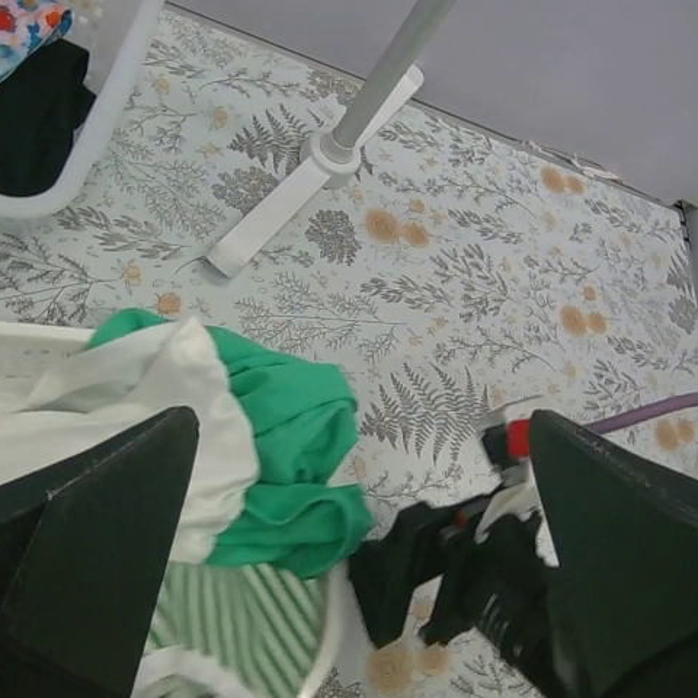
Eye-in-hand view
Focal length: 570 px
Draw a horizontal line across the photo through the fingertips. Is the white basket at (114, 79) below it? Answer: No.
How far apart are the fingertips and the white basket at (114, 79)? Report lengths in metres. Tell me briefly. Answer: Around 0.371 m to the white basket at (114, 79).
